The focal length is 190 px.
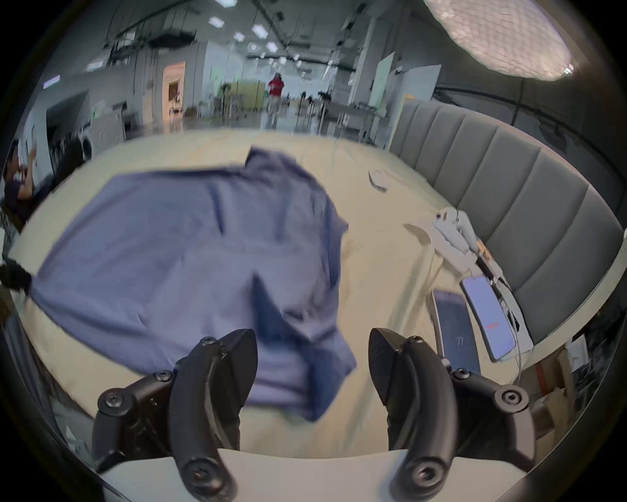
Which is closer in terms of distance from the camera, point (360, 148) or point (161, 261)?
point (161, 261)

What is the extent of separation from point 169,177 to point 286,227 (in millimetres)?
359

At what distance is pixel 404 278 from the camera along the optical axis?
25.9 cm

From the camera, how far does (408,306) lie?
0.222 m

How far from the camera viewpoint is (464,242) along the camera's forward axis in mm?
338

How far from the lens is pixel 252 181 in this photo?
0.363 meters

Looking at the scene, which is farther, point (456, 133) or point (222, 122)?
point (222, 122)

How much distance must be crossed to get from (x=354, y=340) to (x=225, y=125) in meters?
4.845

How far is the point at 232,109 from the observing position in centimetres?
398.3

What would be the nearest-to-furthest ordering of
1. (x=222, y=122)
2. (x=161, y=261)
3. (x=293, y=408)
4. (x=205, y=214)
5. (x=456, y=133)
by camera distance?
(x=293, y=408), (x=161, y=261), (x=205, y=214), (x=456, y=133), (x=222, y=122)

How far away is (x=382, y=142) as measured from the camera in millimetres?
3100

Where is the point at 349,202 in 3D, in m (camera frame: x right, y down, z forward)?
(0.077, -0.107, 0.390)

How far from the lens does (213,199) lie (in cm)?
30.7

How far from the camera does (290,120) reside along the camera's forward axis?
4.231 meters

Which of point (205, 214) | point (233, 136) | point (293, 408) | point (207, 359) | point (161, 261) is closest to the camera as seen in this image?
point (207, 359)

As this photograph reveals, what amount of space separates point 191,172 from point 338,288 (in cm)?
41.7

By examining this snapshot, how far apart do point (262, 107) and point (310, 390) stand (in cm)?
703.3

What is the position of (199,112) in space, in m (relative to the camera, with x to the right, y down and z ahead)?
(-3.655, -4.420, 4.078)

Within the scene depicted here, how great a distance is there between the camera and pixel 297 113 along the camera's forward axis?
5.015m

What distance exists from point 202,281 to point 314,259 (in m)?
0.144

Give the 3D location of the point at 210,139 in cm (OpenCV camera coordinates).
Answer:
(-46.2, -50.2, 64.8)

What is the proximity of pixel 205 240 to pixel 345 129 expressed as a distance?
5.400 m

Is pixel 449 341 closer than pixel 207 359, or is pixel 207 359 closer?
pixel 207 359
